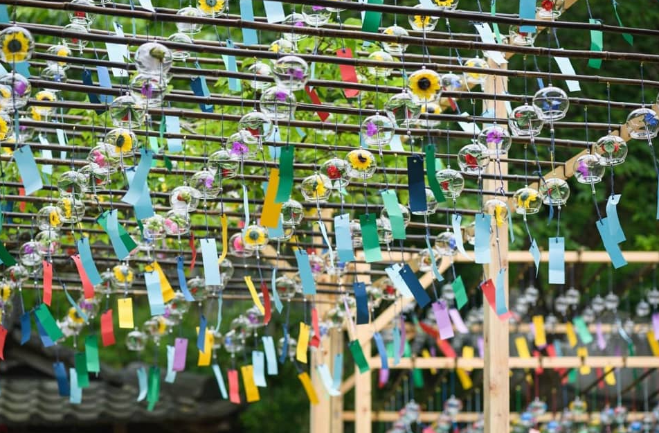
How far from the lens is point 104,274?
1233 centimetres

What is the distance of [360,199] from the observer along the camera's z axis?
1509 centimetres

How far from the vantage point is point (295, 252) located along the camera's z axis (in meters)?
8.98

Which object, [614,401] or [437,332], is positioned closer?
[437,332]

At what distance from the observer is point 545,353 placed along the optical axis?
2640 cm

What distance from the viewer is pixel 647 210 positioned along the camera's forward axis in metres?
21.6

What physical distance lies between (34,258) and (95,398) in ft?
30.5

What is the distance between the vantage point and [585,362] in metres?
19.2

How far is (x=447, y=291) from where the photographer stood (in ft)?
63.4

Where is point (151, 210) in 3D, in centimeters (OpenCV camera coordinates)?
(-62, -2, 714)

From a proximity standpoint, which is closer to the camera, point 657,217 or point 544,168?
point 657,217

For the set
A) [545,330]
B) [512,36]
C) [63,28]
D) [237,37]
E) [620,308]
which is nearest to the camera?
[63,28]

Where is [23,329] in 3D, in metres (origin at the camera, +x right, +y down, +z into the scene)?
(-1.64, 0.60, 10.87)

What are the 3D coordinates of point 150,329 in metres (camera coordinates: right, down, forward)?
(-1.24, 0.78, 14.10)

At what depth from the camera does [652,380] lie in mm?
28197

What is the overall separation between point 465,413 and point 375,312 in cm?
303

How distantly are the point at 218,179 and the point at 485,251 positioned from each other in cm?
119

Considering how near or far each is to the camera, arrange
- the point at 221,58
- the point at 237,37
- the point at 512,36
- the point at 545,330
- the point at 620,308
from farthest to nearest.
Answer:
the point at 620,308 → the point at 545,330 → the point at 237,37 → the point at 221,58 → the point at 512,36

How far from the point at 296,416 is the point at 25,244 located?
17533mm

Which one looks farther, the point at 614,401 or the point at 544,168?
the point at 614,401

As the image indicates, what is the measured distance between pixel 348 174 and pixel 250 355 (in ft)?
60.4

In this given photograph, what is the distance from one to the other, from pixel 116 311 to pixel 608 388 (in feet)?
21.6

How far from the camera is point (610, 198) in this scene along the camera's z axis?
792cm
